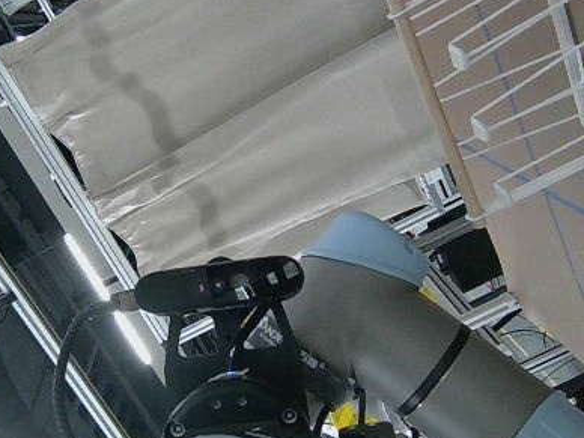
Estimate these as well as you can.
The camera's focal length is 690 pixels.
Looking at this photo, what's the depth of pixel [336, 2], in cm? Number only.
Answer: 186.4
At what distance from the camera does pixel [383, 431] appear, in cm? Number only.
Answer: 30.3
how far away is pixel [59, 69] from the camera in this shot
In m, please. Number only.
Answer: 1.846
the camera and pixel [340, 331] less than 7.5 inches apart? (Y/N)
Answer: N
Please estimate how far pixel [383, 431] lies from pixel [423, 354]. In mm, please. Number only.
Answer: 142
